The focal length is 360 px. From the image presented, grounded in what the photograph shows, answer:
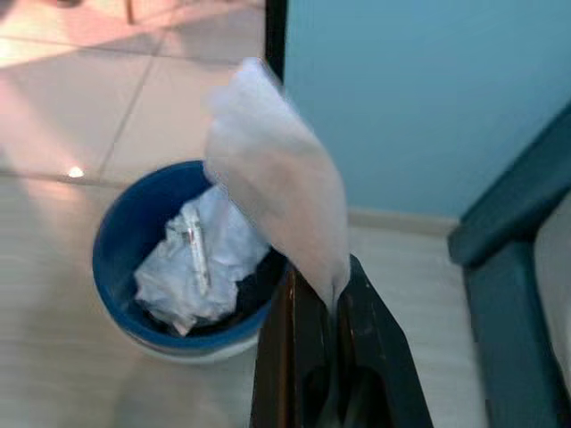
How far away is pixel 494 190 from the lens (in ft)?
2.272

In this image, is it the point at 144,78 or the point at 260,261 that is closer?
the point at 260,261

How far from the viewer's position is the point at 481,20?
0.418 m

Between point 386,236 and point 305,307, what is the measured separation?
837 mm

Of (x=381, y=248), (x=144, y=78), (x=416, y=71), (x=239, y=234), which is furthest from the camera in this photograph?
(x=144, y=78)

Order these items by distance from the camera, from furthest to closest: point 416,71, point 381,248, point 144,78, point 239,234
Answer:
point 144,78, point 381,248, point 239,234, point 416,71

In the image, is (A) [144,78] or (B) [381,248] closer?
(B) [381,248]

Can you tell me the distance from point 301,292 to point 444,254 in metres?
0.871

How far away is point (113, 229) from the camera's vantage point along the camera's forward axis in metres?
0.550

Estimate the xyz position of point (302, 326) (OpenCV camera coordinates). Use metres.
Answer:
(0.003, 0.021, 0.068)

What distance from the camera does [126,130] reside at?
100.9cm

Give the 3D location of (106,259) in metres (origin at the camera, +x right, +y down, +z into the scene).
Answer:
(-0.258, 0.068, 0.530)

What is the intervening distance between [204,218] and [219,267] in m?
0.083

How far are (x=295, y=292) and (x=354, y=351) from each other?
0.016 meters

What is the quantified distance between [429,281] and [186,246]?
539 millimetres

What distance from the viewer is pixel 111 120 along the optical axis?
1024mm

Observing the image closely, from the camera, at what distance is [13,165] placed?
93.1 cm

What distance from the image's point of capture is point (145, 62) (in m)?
1.161

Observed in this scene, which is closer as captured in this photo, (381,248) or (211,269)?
(211,269)

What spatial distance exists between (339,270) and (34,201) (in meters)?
1.018

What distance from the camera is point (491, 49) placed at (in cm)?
44.7

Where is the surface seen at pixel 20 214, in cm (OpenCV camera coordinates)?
(-62.5, 0.6, 86.7)

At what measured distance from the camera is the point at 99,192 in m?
0.903
